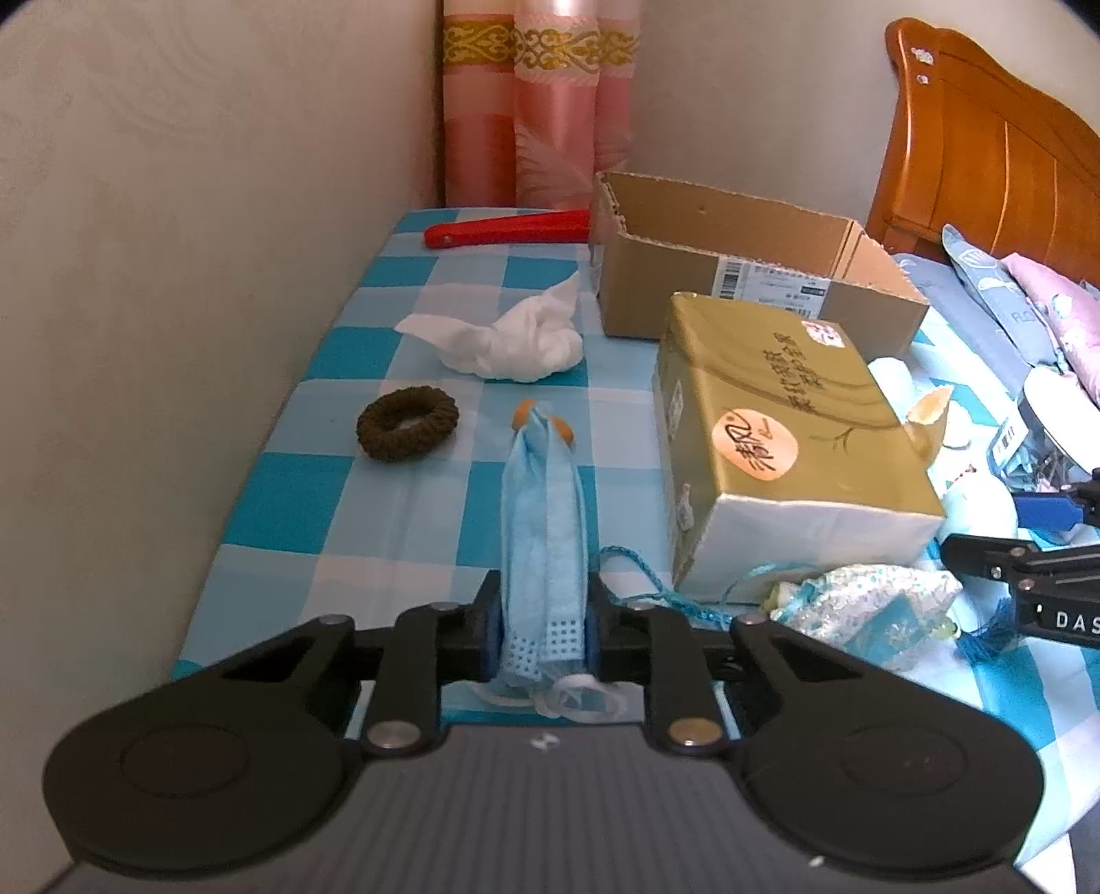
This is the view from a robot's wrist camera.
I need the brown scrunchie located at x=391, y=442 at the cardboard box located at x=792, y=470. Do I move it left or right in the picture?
Right
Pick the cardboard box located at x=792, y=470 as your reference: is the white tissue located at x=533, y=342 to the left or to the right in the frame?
Left
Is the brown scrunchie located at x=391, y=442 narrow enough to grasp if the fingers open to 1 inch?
Nope
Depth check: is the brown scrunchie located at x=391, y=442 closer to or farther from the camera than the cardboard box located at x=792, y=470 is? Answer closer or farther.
Farther
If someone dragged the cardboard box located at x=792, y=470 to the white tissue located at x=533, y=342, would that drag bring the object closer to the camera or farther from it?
Farther
